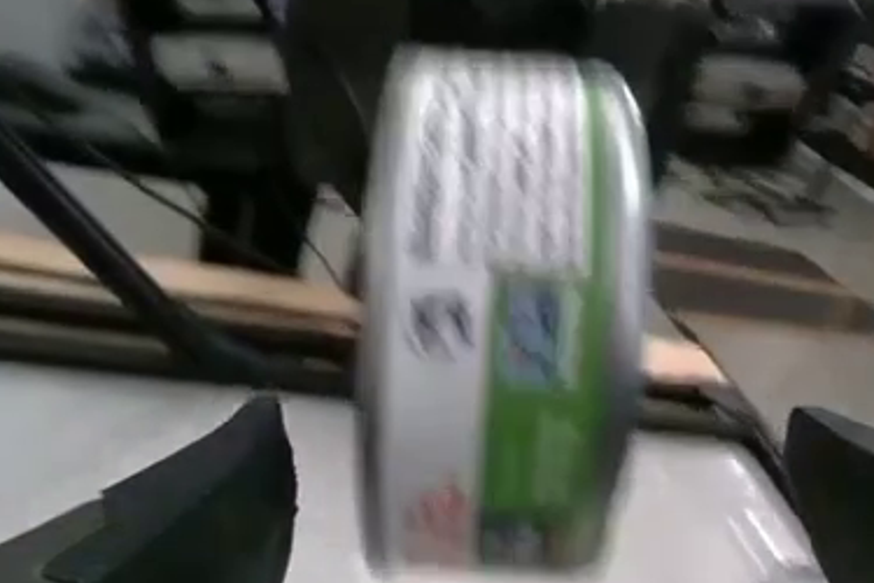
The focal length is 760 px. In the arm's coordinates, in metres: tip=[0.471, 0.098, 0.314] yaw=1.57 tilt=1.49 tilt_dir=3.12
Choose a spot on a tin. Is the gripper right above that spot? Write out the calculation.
Tin: at (499, 313)
Spot straight below the gripper: (560, 432)
Error right in the picture: about -0.014 m
Error up in the picture: about -0.003 m
Picture right, in the arm's axes = (cos(yaw), sin(yaw)) = (cos(1.57), sin(1.57)) = (0.001, 1.000)
Picture up, in the arm's axes = (-sin(yaw), cos(yaw)) = (-1.000, 0.001)
Move = error right * picture right + error up * picture up = -0.014 * (0.001, 1.000) + (-0.003) * (-1.000, 0.001) = (0.003, -0.014) m
New position = tip + move = (0.471, 0.098) + (0.003, -0.014) = (0.474, 0.084) m
Distance to move = sqrt(0.003^2 + (-0.014)^2) = 0.014 m
Lined up (within 0.02 m)? 0.014 < 0.02, so yes
